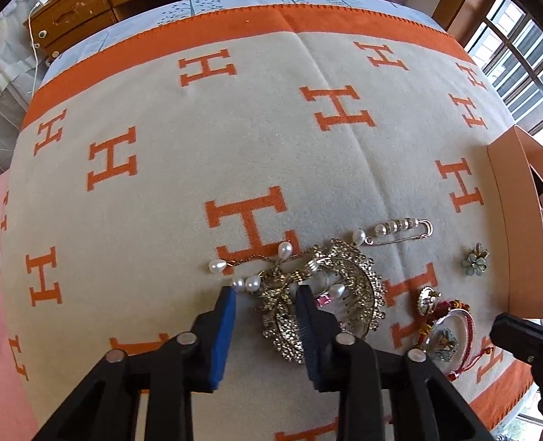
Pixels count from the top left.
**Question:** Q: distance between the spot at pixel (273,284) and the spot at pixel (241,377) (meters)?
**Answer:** 0.058

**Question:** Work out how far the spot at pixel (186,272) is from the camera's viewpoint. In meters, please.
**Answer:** 0.127

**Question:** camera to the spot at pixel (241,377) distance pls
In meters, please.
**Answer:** 0.113

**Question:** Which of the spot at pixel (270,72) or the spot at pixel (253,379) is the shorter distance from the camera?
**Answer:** spot at pixel (253,379)

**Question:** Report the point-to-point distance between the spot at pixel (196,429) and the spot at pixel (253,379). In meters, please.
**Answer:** 0.056

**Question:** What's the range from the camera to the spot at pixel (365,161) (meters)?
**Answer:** 0.149

